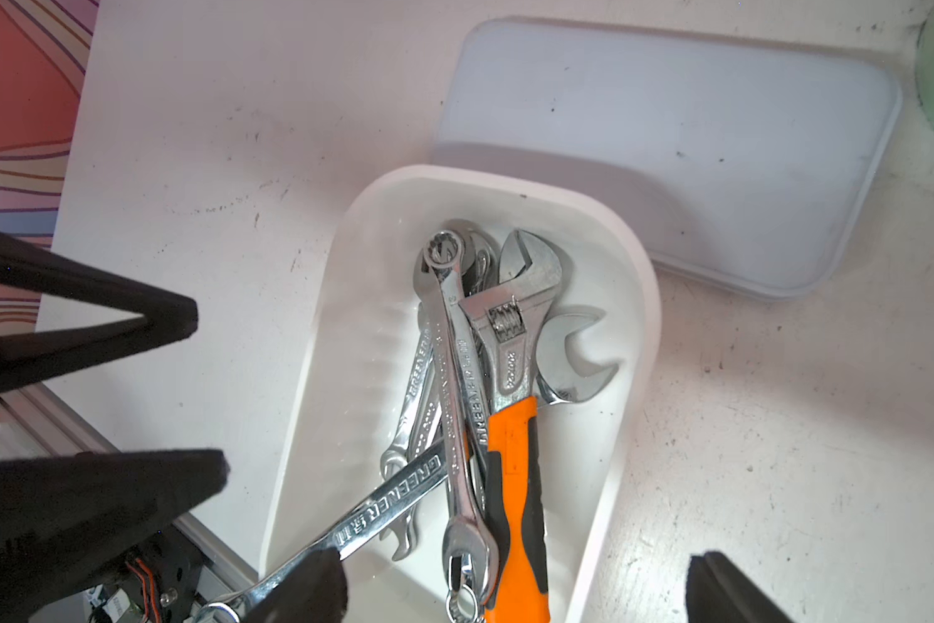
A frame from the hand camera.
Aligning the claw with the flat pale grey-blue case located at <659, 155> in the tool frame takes 0.059 m right and 0.070 m up.
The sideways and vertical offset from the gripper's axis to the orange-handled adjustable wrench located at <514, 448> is 0.008 m left and 0.047 m down.
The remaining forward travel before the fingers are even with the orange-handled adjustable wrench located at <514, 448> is 0.096 m.
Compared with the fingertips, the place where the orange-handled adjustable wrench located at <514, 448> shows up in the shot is higher.
